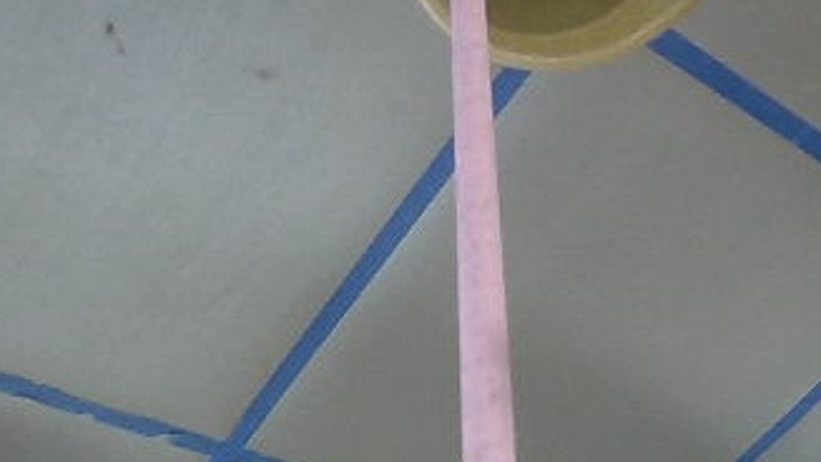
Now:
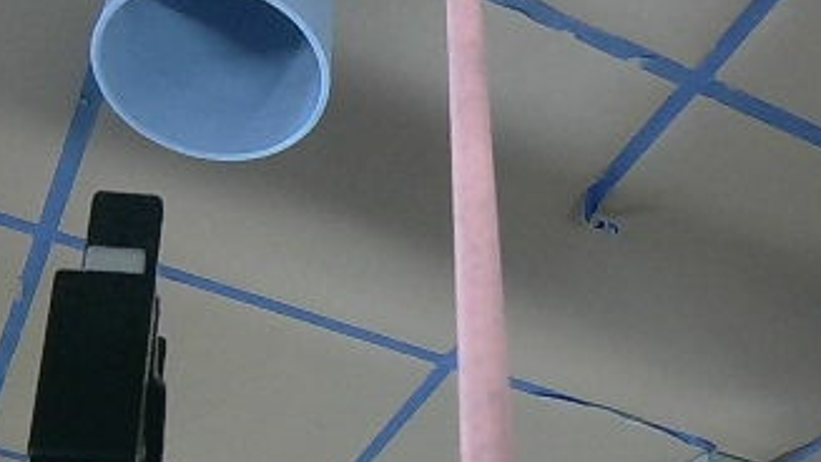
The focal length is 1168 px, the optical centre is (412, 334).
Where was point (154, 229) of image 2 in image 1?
moved
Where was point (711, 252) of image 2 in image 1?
out of view
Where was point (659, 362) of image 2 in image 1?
out of view
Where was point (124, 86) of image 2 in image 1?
out of view
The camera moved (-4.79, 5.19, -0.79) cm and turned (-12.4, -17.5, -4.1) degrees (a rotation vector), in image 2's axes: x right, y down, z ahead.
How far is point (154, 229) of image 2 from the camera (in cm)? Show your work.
Match in image 1: it moved, so can't triangulate
Estimated depth ~ 33.3 cm
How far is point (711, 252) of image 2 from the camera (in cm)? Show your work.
Match in image 1: out of view, so can't triangulate
Estimated depth ~ 60.3 cm
